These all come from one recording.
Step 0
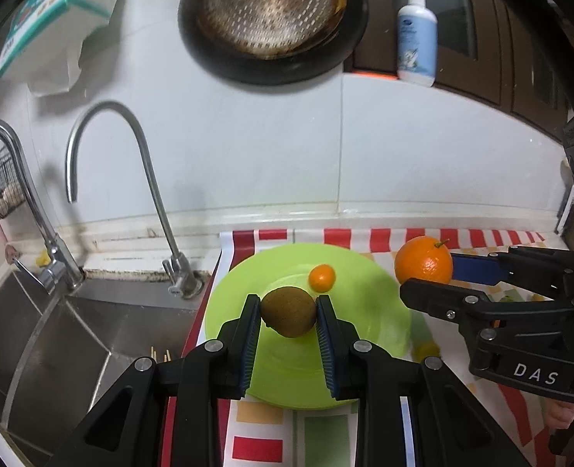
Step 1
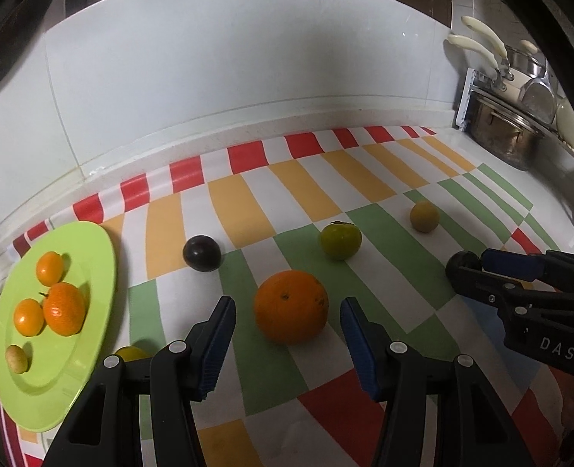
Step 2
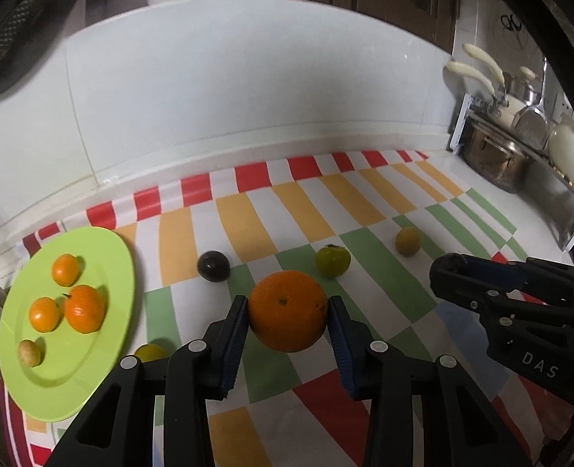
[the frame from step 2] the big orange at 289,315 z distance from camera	10.2 centimetres
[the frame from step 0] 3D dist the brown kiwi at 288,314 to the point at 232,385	4.8 centimetres
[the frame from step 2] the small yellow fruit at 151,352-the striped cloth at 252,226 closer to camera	the small yellow fruit
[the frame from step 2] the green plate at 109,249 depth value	19.1 centimetres
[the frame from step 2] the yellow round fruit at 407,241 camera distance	21.3 centimetres
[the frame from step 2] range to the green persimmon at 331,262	19.0 centimetres
